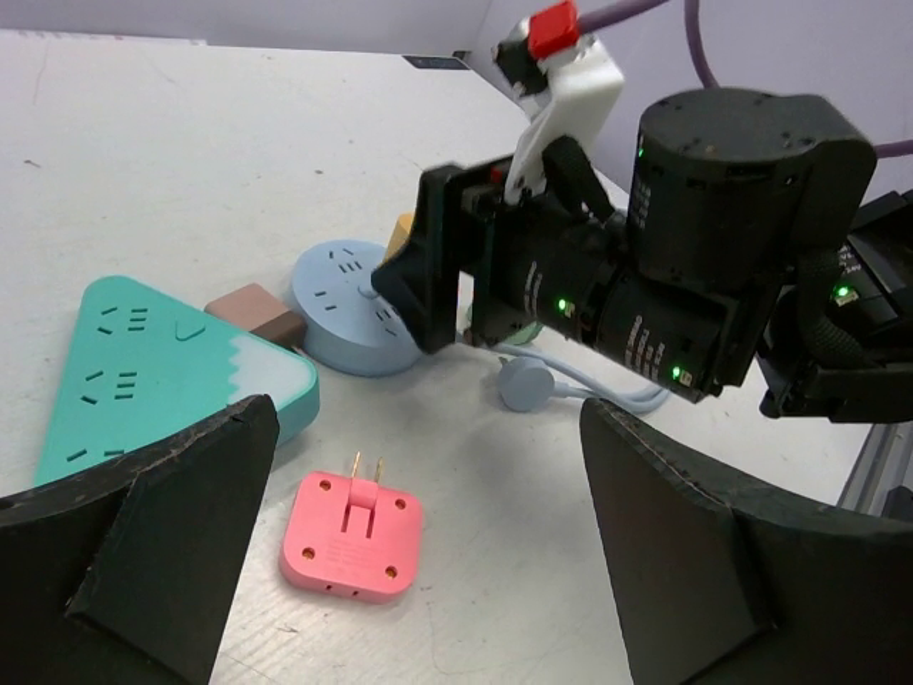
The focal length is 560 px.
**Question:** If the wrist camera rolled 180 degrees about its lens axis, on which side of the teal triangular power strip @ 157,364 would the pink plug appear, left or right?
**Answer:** Left

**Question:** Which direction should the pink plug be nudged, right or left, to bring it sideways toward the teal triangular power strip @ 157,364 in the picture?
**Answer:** Left

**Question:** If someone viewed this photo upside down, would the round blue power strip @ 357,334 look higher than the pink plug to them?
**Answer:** No

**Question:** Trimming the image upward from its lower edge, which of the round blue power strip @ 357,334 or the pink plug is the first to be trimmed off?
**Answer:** The pink plug

